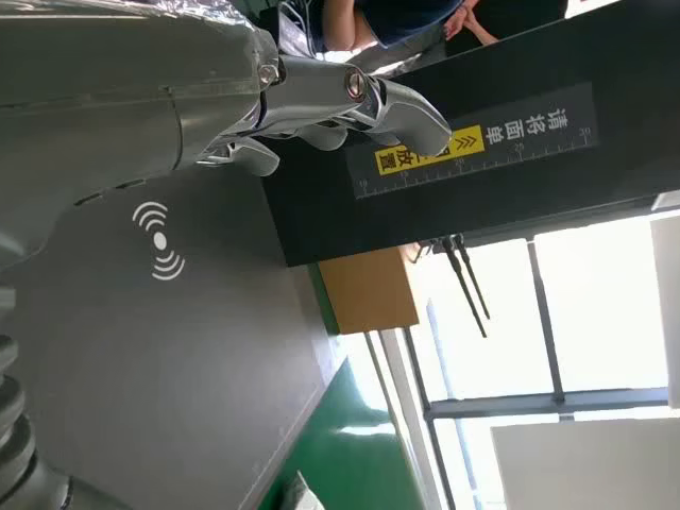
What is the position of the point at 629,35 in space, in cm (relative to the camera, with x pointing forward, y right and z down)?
(31.4, 19.7, -14.9)

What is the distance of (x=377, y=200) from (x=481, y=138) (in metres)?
0.10

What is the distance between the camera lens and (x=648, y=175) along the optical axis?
331mm

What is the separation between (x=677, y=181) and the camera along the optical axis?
327 millimetres

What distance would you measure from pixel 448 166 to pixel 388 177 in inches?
1.98

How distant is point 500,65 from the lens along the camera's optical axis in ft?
1.12

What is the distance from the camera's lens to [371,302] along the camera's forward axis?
563mm

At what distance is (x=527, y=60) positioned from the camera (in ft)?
1.10

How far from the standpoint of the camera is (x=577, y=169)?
0.34m

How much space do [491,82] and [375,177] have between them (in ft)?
0.38

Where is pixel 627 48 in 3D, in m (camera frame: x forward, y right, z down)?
(0.316, 0.197, -0.142)

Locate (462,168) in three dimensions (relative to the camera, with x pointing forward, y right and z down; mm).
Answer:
(368, 98, -69)

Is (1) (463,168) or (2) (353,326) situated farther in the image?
(2) (353,326)

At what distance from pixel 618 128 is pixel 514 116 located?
0.234ft

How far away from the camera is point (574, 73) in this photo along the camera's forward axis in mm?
329

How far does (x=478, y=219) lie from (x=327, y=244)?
0.13 metres

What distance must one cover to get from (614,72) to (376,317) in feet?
1.15

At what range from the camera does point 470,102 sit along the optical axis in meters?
0.35

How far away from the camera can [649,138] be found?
32.5cm

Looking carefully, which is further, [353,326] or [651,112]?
[353,326]

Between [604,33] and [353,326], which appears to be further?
[353,326]
